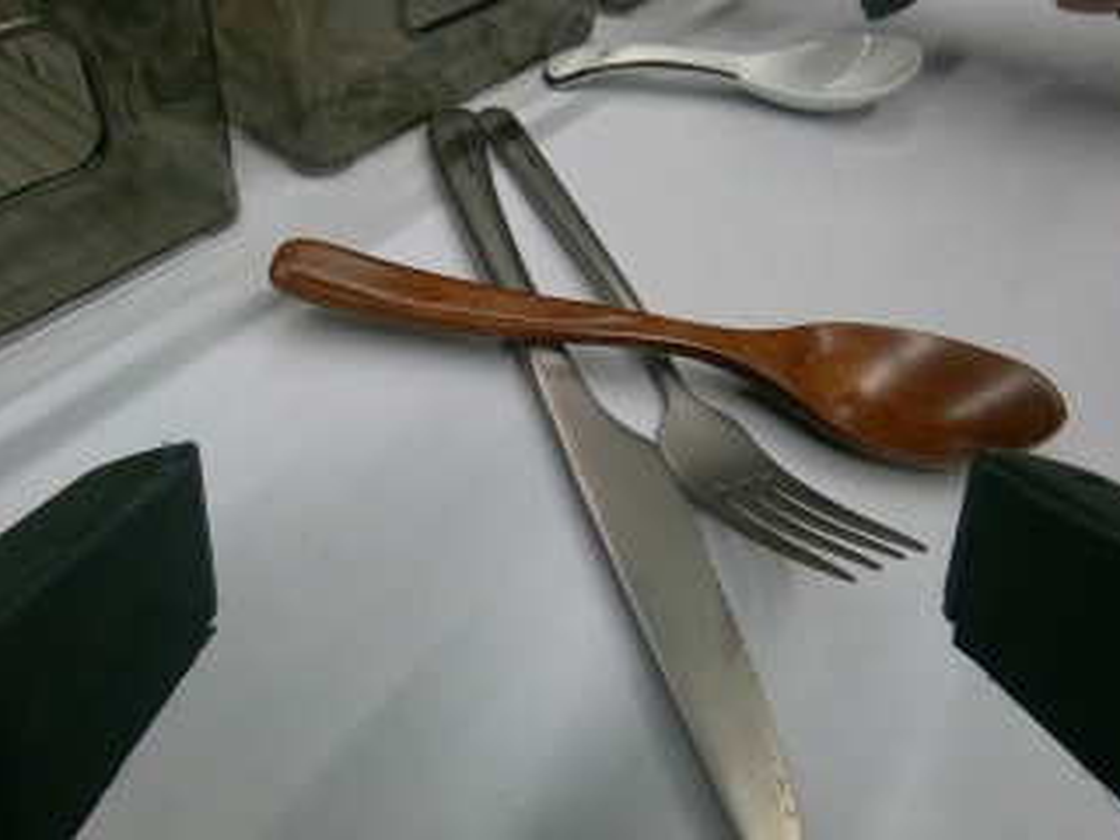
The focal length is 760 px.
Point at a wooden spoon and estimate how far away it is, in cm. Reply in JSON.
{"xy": [922, 397], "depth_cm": 17.4}
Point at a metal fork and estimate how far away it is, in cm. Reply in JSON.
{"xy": [740, 484], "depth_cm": 16.3}
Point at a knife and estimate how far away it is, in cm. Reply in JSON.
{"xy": [621, 474], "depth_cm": 16.2}
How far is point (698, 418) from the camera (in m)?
0.175
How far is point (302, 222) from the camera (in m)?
0.212
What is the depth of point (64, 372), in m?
0.169
